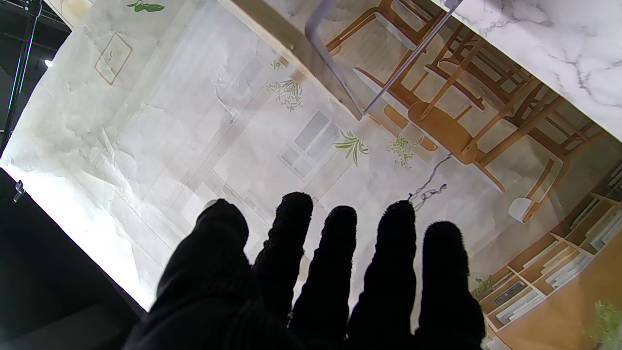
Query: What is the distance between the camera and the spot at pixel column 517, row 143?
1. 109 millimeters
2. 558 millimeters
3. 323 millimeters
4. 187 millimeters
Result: 2. 558 millimeters
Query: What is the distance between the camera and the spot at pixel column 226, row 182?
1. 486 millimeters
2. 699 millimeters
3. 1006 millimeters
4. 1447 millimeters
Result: 2. 699 millimeters
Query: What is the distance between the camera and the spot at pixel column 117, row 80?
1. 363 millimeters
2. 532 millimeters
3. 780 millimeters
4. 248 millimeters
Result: 3. 780 millimeters
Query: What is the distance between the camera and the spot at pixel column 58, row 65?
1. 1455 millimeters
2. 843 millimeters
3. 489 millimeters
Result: 2. 843 millimeters
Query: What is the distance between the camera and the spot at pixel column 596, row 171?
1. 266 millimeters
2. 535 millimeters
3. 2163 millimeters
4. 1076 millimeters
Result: 2. 535 millimeters
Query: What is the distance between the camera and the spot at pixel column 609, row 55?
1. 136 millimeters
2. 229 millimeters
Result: 2. 229 millimeters
